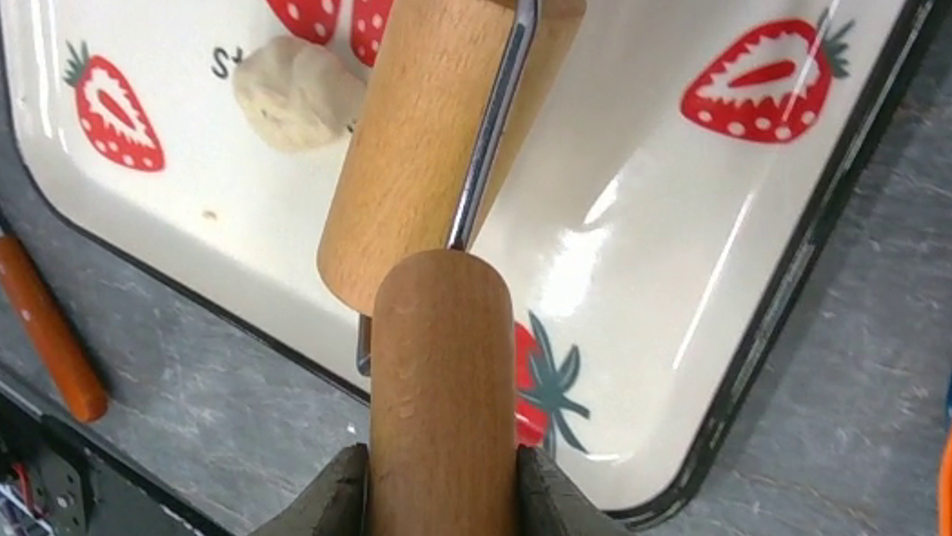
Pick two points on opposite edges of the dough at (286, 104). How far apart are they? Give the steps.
Physical size ≈ 3.7 cm
Opposite edges: (258, 135), (333, 55)
Size in the image = √((333 - 258)² + (135 - 55)²) = 110 px
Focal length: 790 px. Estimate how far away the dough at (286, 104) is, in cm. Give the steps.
Distance = focal length · physical size / size in the image = 790 · 3.7 / 110 = 26.6 cm
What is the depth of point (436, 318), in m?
0.144
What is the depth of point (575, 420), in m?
0.279
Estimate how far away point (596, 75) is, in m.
0.226
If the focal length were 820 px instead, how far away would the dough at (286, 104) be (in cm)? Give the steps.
Distance = focal length · physical size / size in the image = 820 · 3.7 / 110 = 27.6 cm
